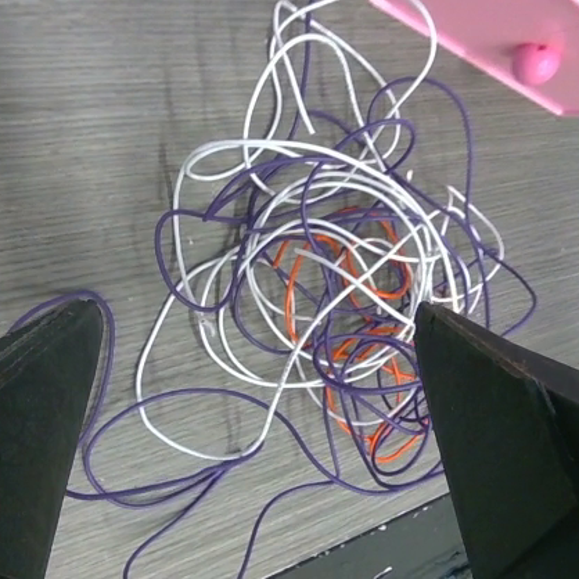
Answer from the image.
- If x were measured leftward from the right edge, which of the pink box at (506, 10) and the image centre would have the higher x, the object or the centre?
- the centre
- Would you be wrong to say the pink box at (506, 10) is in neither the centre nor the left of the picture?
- no
